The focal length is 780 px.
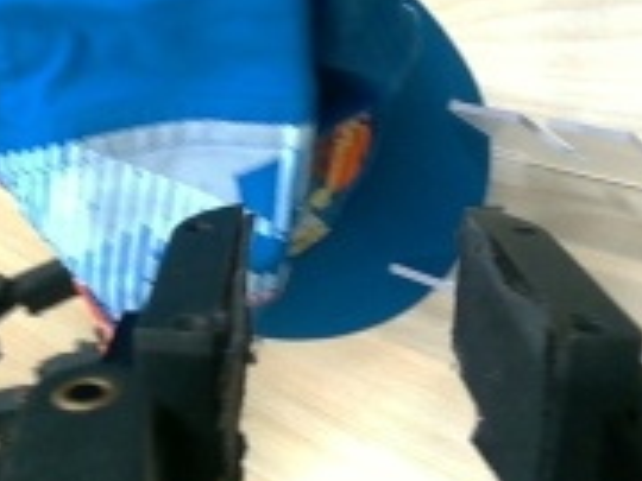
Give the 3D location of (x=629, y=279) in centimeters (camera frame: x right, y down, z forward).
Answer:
(11.7, 1.5, 30.2)

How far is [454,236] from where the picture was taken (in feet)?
0.982

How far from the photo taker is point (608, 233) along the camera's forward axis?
310 mm

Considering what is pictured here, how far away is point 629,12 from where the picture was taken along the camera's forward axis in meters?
0.325

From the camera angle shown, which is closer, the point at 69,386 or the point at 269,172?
the point at 69,386

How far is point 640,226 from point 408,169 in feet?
0.327

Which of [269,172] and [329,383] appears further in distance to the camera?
[329,383]

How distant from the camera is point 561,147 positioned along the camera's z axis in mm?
291

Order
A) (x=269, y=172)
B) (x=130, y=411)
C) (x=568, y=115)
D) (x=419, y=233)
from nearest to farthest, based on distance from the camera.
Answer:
(x=130, y=411) < (x=269, y=172) < (x=419, y=233) < (x=568, y=115)

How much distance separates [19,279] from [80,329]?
150 millimetres

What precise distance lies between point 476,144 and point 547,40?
0.245 feet

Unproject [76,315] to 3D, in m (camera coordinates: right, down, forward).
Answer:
(-0.157, 0.048, 0.490)

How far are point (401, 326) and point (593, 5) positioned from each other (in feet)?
0.533

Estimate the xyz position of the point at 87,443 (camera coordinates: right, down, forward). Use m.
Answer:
(-0.019, 0.017, 0.064)

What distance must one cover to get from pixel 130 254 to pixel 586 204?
0.690ft

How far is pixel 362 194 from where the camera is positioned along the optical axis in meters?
0.261

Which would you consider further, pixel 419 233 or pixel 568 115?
pixel 568 115

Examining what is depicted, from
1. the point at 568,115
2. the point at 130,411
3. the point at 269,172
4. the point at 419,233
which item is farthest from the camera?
the point at 568,115

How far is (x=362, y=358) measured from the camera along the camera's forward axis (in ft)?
1.195

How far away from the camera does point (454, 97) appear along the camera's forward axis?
286mm

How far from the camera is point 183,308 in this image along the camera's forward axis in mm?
76

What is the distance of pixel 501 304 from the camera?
8.7 cm

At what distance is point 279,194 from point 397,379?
0.210 metres
